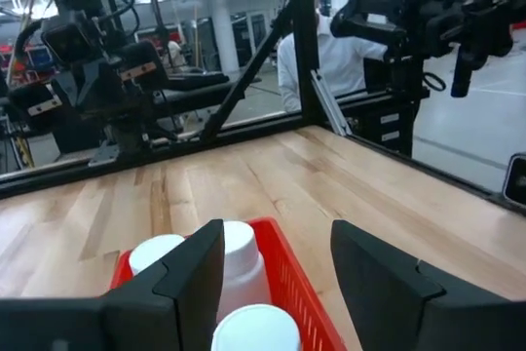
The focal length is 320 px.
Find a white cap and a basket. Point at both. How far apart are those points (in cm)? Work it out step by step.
White cap: at (151, 250), depth ≈ 19.3 cm
Basket: at (287, 269), depth ≈ 19.9 cm
Offset in the image plane ≈ 8.5 cm
Depth offset = 19.9 - 19.3 = 0.6 cm
Distance = √(offset in the image plane² + depth offset²) = √(8.5² + 0.6²) = 8.5 cm
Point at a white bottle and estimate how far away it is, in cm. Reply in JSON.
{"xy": [245, 286], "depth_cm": 20.1}
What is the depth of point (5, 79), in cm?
78.7
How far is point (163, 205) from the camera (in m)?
0.423
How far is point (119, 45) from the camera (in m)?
0.393
